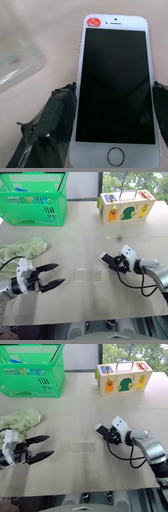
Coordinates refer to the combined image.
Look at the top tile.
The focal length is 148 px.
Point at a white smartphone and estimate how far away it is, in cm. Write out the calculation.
Position in the image: (115, 85)
Opposite edges: (76, 90), (152, 90)
Span in the image = 152 − 76 = 76 px
Actual span ≈ 5.2 cm
Depth = focal length × actual span / span in the image = 148 × 5.2 / 76 = 10.1 cm
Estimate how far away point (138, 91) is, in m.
0.10
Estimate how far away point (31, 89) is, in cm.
11.1
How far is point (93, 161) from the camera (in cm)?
8.6
